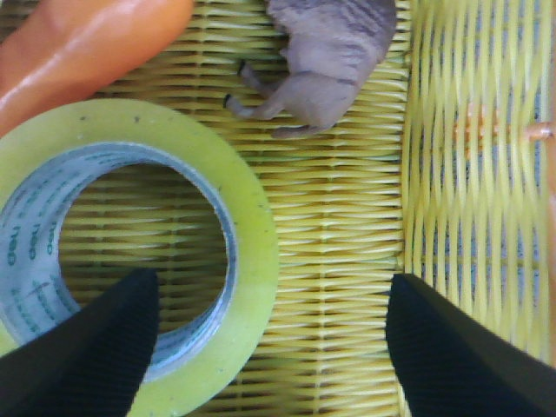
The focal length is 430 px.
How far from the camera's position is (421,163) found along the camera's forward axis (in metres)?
0.195

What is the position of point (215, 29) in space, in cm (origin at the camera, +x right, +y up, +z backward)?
(-2.7, 7.7, -19.6)

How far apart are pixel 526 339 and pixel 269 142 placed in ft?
0.420

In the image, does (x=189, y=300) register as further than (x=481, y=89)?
Yes

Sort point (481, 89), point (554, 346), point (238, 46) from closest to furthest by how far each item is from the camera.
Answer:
point (554, 346) < point (481, 89) < point (238, 46)

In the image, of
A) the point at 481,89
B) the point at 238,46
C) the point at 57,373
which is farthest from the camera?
the point at 238,46

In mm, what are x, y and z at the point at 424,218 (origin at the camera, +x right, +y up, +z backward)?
(67, -9, -192)

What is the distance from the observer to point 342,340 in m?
0.198

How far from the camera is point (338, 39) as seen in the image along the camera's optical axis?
17.2 cm

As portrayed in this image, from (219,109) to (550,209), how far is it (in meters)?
0.137

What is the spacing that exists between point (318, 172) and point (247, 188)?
5.3 cm

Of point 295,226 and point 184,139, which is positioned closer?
point 184,139

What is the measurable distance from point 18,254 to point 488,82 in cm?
19.1

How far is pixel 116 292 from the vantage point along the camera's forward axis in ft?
0.334

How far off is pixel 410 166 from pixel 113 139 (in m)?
0.130

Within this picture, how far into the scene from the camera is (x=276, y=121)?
197 mm

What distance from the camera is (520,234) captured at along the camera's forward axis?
157 mm

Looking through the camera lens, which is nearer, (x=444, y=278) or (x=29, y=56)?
(x=29, y=56)

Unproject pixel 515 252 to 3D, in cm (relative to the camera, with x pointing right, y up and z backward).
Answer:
(8.8, -2.0, -15.9)

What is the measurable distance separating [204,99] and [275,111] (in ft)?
0.117

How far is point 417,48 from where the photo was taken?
19.9 cm

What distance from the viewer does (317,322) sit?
197mm

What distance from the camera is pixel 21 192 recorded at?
0.501 feet
